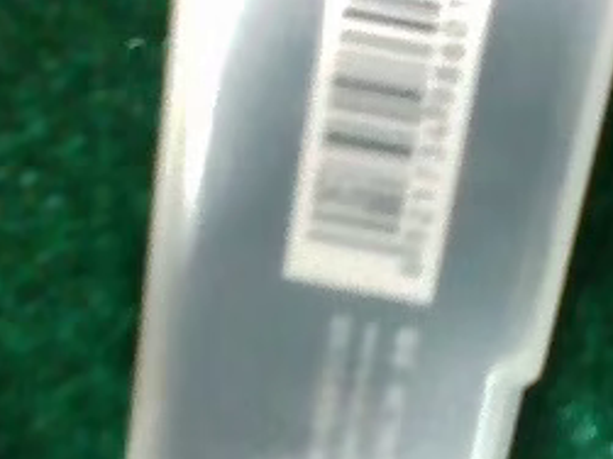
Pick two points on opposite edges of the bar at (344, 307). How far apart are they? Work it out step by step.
Actual size ≈ 3.6 cm
Edge pixels: (146, 287), (551, 329)
Size in the image = sqrt((551 - 146)^2 + (329 - 287)^2) = 407 px
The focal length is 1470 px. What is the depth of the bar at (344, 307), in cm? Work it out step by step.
Distance from the camera = focal length * actual size / size in the image = 1470 * 3.6 / 407 = 13.0 cm
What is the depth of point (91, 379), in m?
0.149
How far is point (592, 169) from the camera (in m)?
0.137
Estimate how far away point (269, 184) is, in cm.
12.2
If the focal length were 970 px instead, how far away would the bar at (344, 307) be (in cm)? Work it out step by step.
Distance from the camera = focal length * actual size / size in the image = 970 * 3.6 / 407 = 8.6 cm
